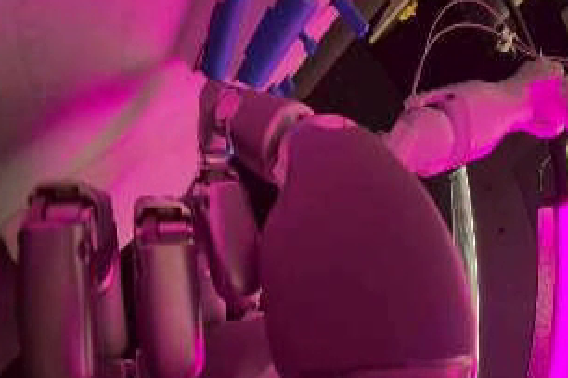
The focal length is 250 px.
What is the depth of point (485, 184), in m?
1.81
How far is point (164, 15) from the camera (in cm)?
9.7
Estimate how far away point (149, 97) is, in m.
0.13
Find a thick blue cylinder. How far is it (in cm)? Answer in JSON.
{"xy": [296, 4], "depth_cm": 12.0}
